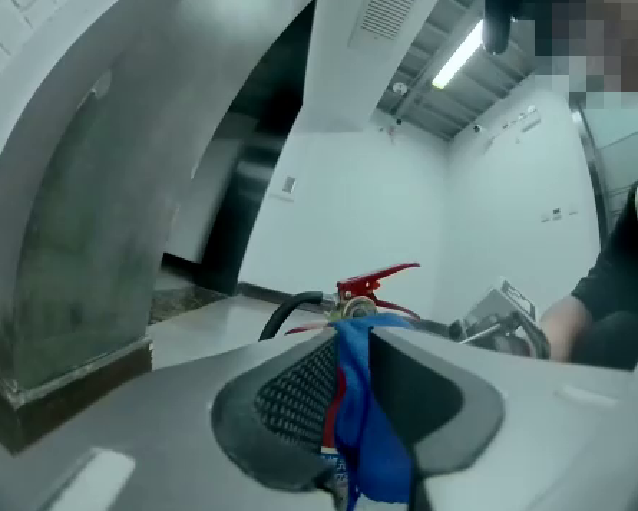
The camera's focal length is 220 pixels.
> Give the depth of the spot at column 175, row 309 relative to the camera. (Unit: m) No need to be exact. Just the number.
1.28
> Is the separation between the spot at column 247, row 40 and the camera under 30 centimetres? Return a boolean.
False
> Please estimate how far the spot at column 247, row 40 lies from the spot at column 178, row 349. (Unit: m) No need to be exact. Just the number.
1.12
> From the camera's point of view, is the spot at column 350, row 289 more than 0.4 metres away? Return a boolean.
False
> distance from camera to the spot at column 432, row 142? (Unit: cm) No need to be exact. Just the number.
294
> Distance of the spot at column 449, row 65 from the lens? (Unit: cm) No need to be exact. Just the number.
158
